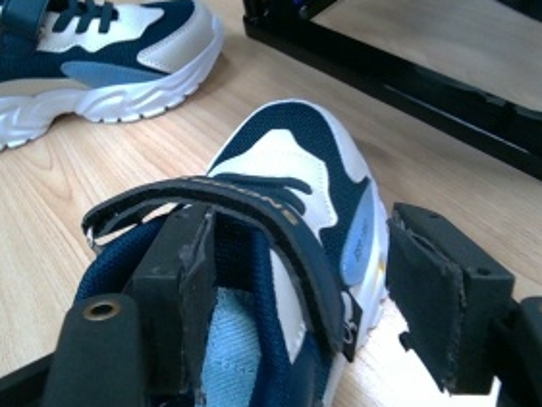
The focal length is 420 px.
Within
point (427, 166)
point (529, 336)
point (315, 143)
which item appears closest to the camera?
point (529, 336)

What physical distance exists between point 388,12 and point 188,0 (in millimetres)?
148

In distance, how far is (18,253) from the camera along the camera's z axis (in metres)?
0.25

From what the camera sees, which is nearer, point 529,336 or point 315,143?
point 529,336

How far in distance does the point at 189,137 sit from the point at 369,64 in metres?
0.13

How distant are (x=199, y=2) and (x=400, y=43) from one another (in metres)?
0.14

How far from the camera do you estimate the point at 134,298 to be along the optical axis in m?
0.07

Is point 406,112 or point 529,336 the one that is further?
point 406,112

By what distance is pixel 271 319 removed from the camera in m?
0.08

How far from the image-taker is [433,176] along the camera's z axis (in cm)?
22.3

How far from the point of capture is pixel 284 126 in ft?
0.63

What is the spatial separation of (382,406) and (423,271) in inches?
4.13

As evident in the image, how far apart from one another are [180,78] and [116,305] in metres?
0.25

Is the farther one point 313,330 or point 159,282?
point 313,330

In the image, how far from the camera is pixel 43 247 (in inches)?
9.82

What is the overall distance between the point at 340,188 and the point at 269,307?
0.09 m

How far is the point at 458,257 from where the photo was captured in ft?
0.25

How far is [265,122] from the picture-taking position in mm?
198

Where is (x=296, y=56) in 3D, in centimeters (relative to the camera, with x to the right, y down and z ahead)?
(1.8, -10.6, 30.5)

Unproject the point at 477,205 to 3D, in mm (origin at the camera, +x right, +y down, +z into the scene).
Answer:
(102, 1, 208)

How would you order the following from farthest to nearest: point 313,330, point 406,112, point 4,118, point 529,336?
point 4,118 > point 406,112 > point 313,330 > point 529,336

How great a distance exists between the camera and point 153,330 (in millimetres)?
69

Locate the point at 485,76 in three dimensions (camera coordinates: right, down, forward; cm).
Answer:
(13.1, -7.8, 25.9)
